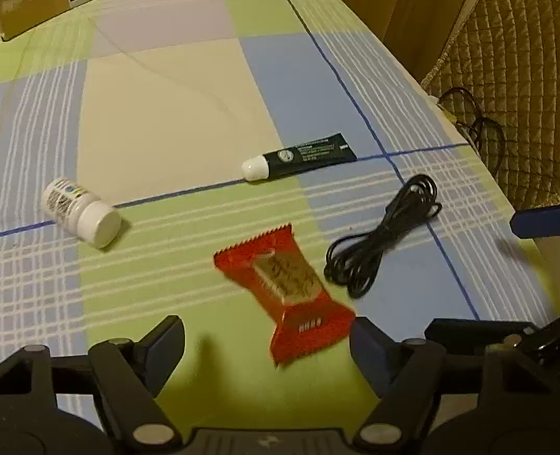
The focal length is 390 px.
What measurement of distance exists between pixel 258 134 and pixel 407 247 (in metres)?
0.132

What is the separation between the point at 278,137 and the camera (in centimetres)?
28.0

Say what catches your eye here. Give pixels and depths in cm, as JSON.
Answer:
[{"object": "crinkly red foil snack packet", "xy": [286, 291], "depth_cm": 18.4}]

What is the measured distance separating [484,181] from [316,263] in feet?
0.562

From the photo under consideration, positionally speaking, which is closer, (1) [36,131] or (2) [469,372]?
(2) [469,372]

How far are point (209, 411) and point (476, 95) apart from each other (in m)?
0.782

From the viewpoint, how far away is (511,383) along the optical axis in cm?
7.5

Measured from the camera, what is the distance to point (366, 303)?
219mm

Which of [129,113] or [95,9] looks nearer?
[129,113]

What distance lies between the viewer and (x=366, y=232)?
0.246 metres

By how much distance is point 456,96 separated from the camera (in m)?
0.753

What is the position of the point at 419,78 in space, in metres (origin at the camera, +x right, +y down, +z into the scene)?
(0.362, -0.385, 0.909)

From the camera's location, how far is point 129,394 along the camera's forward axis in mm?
72

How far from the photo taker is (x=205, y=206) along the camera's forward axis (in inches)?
9.46

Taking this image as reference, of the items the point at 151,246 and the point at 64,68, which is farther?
the point at 64,68

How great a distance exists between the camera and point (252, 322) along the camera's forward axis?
0.672 ft

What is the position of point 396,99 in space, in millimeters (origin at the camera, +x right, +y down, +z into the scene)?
(105, -115, 326)

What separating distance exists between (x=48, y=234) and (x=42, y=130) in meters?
0.099
